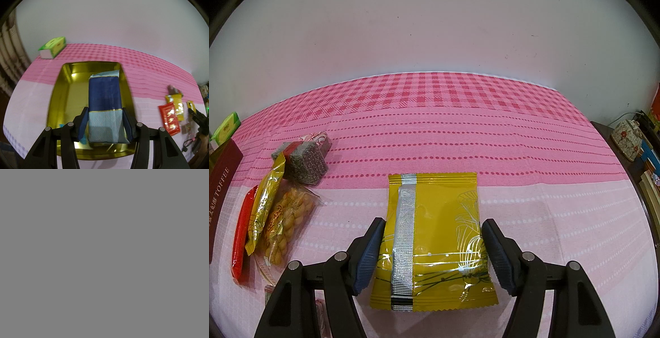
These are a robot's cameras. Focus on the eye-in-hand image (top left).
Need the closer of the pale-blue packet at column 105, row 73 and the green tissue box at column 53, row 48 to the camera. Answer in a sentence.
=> From the camera's viewpoint, the closer of the pale-blue packet at column 105, row 73 and the green tissue box at column 53, row 48 is the pale-blue packet.
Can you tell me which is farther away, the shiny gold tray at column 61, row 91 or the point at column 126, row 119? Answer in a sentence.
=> Of the shiny gold tray at column 61, row 91 and the point at column 126, row 119, the one with the larger depth is the shiny gold tray at column 61, row 91.
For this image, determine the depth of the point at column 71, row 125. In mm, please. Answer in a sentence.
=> The camera is separated from the point at column 71, row 125 by 72 millimeters.
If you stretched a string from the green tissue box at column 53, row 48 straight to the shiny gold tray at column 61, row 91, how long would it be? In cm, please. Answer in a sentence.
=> distance from the green tissue box at column 53, row 48 to the shiny gold tray at column 61, row 91 is roughly 23.3 centimeters
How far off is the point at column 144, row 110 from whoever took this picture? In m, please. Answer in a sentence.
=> The estimated depth of the point at column 144, row 110 from the camera is 0.198 meters.
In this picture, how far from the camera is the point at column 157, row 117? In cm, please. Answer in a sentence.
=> The distance from the camera to the point at column 157, row 117 is 18.6 centimeters.
